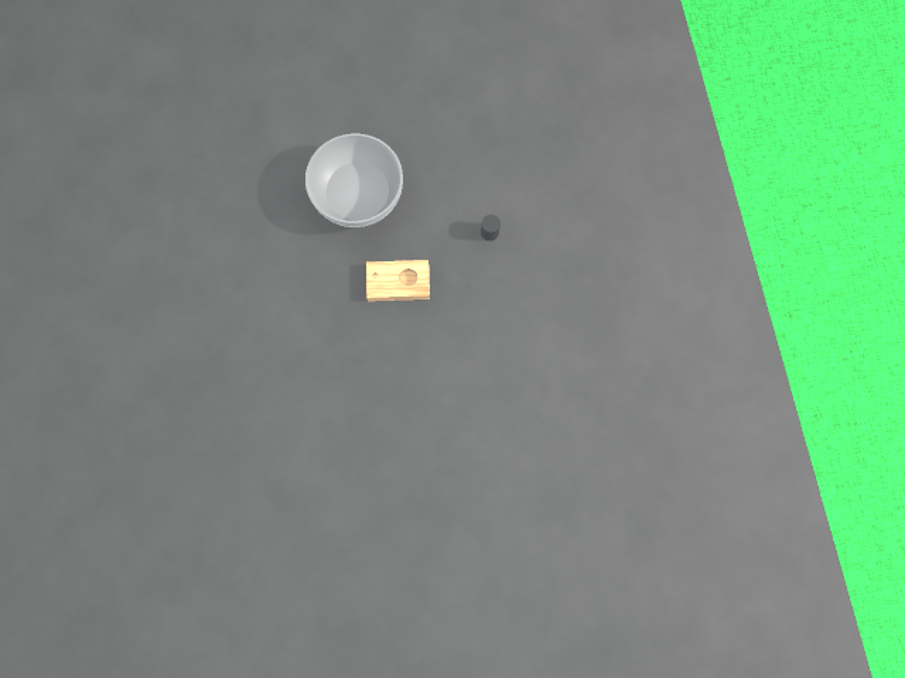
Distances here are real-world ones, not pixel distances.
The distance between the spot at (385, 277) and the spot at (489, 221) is 0.132 m.
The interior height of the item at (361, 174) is 0.034 m.
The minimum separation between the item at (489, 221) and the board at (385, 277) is 0.069 m.
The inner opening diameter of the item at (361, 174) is 0.103 m.
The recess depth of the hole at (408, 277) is 0.009 m.
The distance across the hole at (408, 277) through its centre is 0.021 m.
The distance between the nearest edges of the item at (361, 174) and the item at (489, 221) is 0.095 m.
